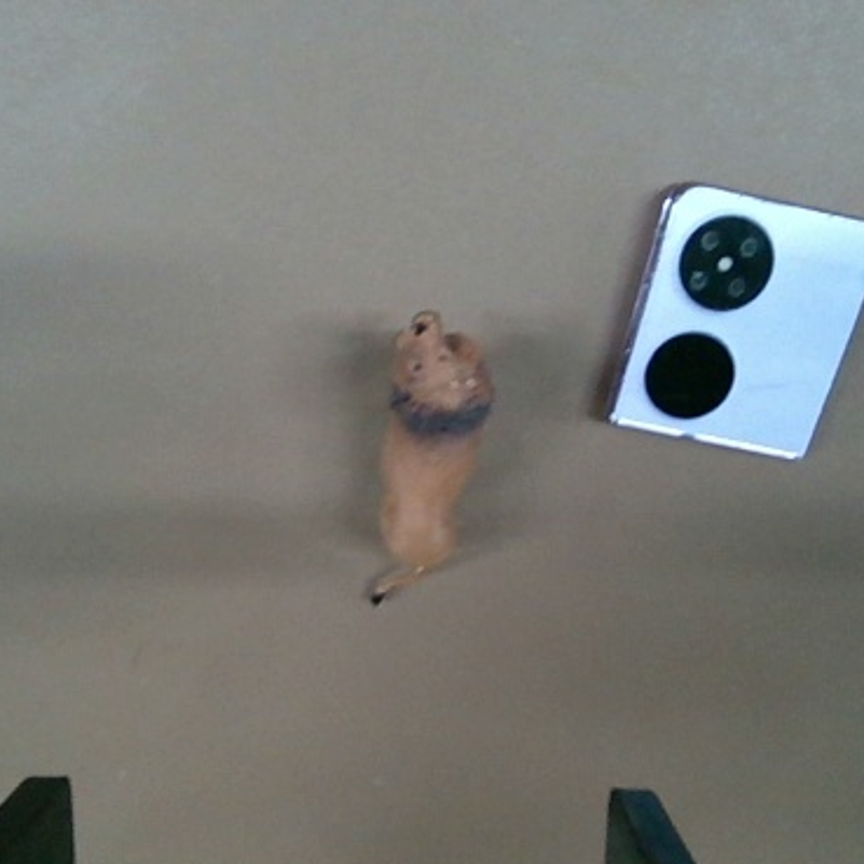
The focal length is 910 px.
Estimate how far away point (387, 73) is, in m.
0.297
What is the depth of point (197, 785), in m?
0.408
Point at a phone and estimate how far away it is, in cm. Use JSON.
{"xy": [748, 324], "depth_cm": 31.0}
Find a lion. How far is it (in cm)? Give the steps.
Position in the image: (432, 453)
Endpoints: (380, 454), (473, 466)
Span in the image = √((473 - 380)² + (466 - 454)²) = 94 px
True span ≈ 3.0 cm
Distance from the camera = focal length · true span / span in the image = 910 · 3.0 / 94 = 29.0 cm
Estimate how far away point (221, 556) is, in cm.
36.5
